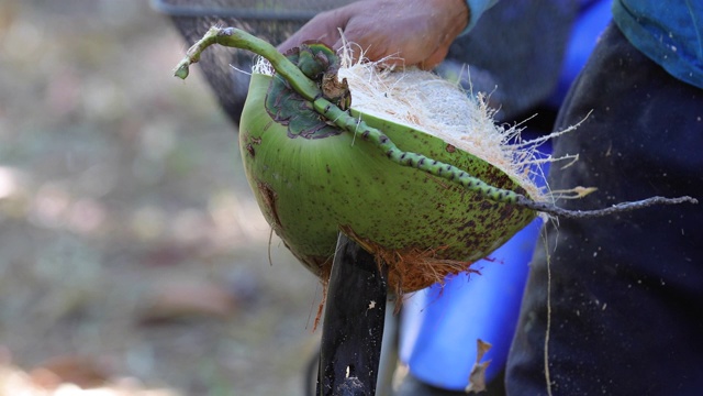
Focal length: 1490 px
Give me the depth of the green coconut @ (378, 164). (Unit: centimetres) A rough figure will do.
Estimated at 107 centimetres.
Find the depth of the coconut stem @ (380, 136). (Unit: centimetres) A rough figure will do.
Looks like 104 centimetres.
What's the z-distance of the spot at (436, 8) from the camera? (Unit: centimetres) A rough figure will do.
It's 123 centimetres away.
